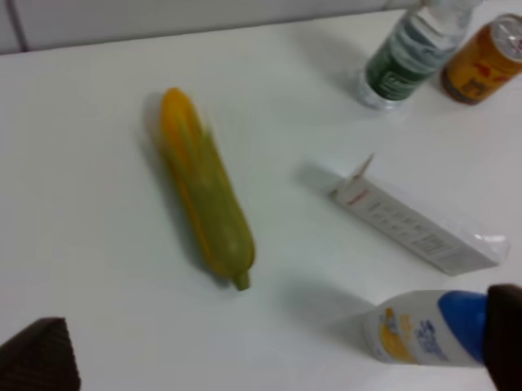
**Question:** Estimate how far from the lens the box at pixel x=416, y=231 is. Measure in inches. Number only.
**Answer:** 17.5

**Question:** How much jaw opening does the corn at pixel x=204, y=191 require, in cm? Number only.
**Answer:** 4.5

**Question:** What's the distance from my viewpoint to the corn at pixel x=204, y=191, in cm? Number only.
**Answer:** 39.2

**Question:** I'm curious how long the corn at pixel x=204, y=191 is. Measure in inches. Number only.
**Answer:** 7.1

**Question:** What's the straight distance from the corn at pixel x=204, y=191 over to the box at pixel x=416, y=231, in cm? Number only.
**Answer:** 19.4

